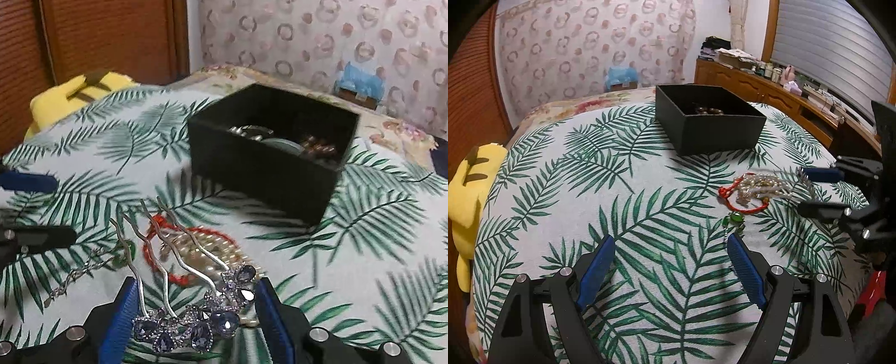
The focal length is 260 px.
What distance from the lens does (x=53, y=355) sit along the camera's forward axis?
51 mm

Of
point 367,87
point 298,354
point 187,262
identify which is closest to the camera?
point 298,354

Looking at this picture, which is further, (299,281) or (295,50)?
(295,50)

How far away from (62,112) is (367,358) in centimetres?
71.3

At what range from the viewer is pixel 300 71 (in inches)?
75.71

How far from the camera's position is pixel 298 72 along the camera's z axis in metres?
1.934

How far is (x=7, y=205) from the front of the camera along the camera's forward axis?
209 millimetres

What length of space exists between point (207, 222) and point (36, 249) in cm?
12.5

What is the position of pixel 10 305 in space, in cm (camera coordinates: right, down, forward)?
(-15.5, 8.5, 12.5)

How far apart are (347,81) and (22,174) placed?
2.067m

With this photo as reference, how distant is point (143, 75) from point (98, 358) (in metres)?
1.295

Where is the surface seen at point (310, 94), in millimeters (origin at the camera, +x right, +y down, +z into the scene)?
(461, -471, 1269)

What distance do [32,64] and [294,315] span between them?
1.013m

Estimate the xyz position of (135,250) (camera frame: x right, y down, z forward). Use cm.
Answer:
(-6.3, 4.8, 17.4)

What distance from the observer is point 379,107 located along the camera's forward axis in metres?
1.725

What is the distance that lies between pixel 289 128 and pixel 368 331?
0.222 meters

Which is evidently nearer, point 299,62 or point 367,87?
point 367,87

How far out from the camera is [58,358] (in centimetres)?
5.1

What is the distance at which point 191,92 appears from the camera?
0.411 metres

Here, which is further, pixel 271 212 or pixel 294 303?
pixel 271 212

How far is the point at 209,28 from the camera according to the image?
2032mm

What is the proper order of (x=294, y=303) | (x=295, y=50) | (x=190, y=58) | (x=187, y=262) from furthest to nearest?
(x=190, y=58)
(x=295, y=50)
(x=187, y=262)
(x=294, y=303)

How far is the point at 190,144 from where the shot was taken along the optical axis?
8.78 inches
